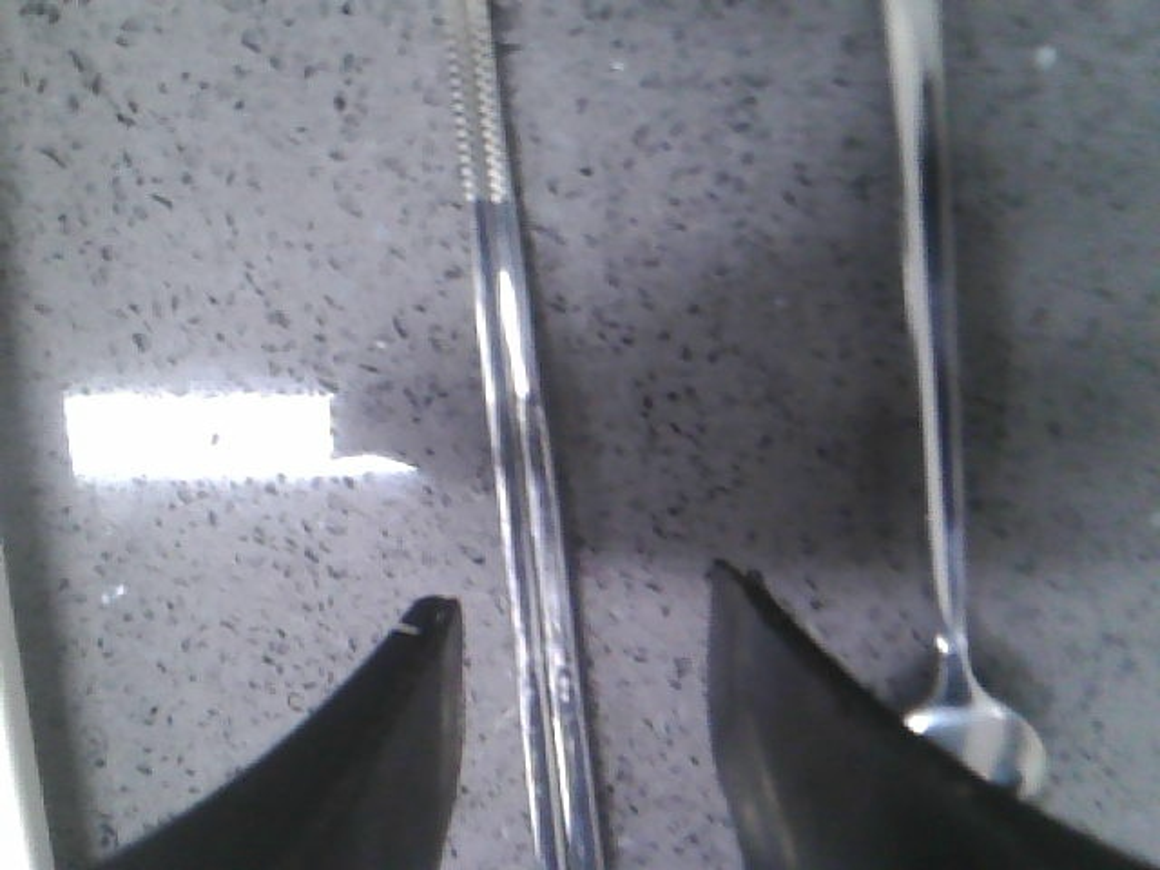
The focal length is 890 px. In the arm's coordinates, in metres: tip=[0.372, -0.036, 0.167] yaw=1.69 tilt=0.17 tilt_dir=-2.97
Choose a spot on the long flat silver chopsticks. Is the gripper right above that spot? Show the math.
Long flat silver chopsticks: at (515, 454)
Where the gripper would land: (596, 535)
Error right in the image ~ -0.014 m
Error up in the image ~ 0.016 m
Image right, in the arm's axes = (cos(yaw), sin(yaw)) = (cos(1.69), sin(1.69)) = (-0.119, 0.993)
Image up, in the arm's axes = (-sin(yaw), cos(yaw)) = (-0.993, -0.119)
Move = error right * image right + error up * image up = -0.014 * (-0.119, 0.993) + 0.016 * (-0.993, -0.119) = (-0.014, -0.016) m
New position = tip + move = (0.372, -0.036) + (-0.014, -0.016) = (0.358, -0.052) m
Distance to move = sqrt((-0.014)**2 + (-0.016)**2) = 0.021 m
Lined up (within 0.02 m)? 0.021 >= 0.02, so no
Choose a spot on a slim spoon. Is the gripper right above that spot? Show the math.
Slim spoon: at (941, 415)
Where the gripper would land: (596, 535)
Error right in the image ~ 0.063 m
Error up in the image ~ 0.021 m
Image right, in the arm's axes = (cos(yaw), sin(yaw)) = (cos(1.69), sin(1.69)) = (-0.119, 0.993)
Image up, in the arm's axes = (-sin(yaw), cos(yaw)) = (-0.993, -0.119)
Move = error right * image right + error up * image up = 0.063 * (-0.119, 0.993) + 0.021 * (-0.993, -0.119) = (-0.028, 0.060) m
New position = tip + move = (0.372, -0.036) + (-0.028, 0.060) = (0.344, 0.024) m
Distance to move = sqrt((-0.028)**2 + 0.060**2) = 0.066 m
Lined up (within 0.02 m)? 0.066 >= 0.02, so no
